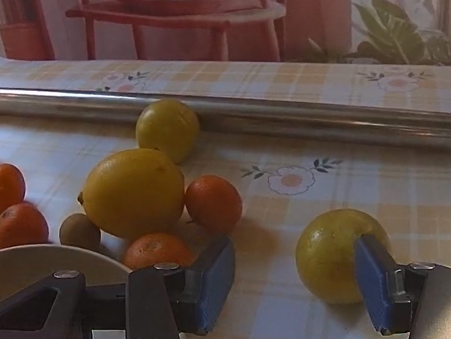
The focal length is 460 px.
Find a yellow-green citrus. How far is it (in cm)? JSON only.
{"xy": [335, 261], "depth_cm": 20.7}
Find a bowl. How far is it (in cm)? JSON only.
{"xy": [10, 274], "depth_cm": 22.0}
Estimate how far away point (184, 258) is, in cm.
22.6
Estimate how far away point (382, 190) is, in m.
0.295
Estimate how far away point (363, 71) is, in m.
0.455
